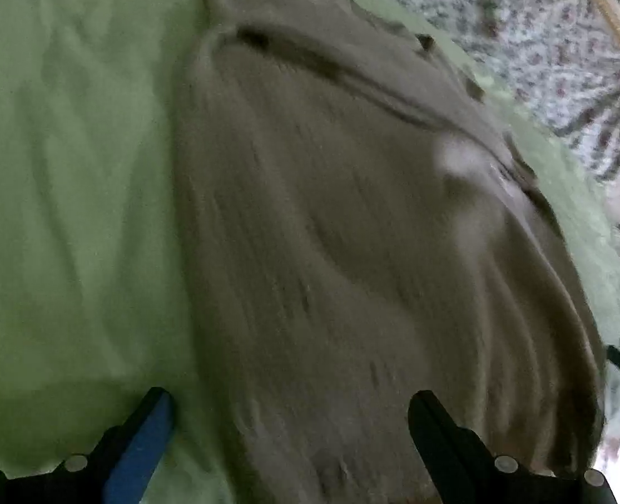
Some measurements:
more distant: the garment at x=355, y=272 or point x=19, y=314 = garment at x=355, y=272
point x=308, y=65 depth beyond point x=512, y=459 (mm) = 185
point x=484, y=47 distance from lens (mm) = 561
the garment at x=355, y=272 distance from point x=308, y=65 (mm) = 185
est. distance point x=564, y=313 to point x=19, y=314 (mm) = 359
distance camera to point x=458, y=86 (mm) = 442
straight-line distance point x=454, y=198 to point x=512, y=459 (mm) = 194
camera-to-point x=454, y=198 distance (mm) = 230
